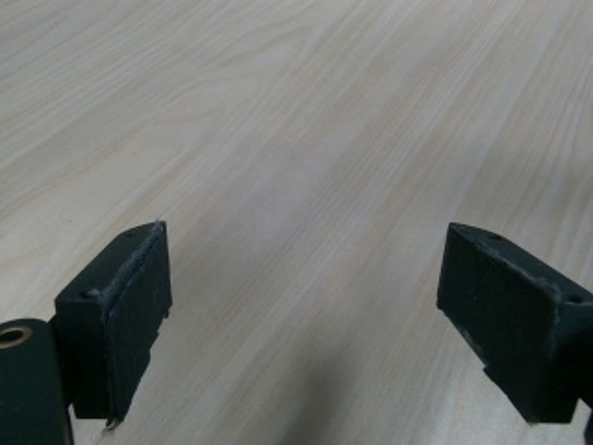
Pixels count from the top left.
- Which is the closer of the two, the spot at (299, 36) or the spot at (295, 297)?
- The spot at (295, 297)
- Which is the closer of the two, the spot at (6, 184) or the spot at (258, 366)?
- The spot at (258, 366)
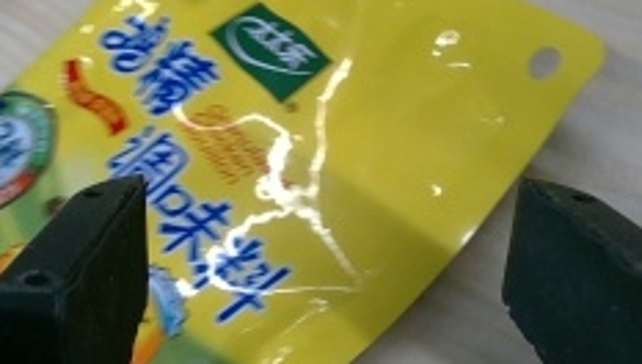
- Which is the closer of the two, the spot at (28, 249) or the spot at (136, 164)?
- The spot at (28, 249)
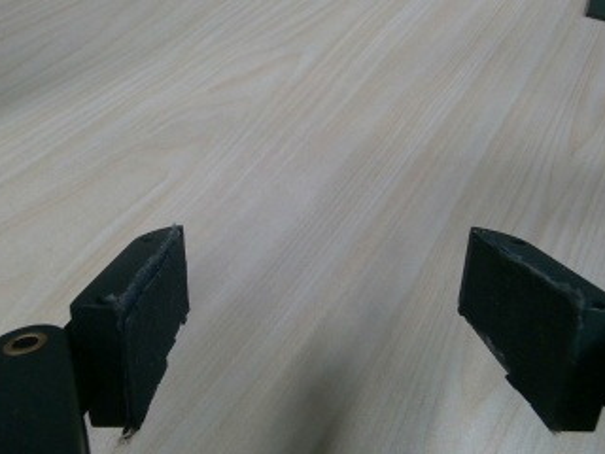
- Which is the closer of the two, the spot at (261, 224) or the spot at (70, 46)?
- The spot at (261, 224)
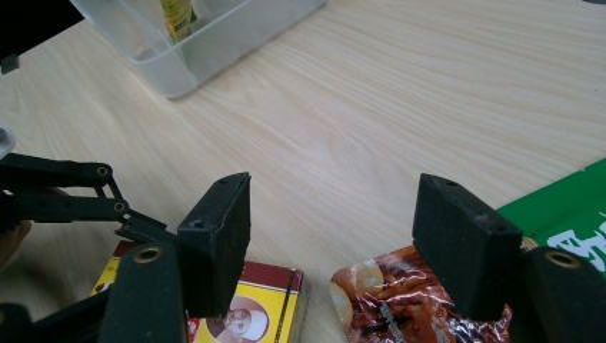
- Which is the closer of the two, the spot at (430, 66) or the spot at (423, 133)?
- The spot at (423, 133)
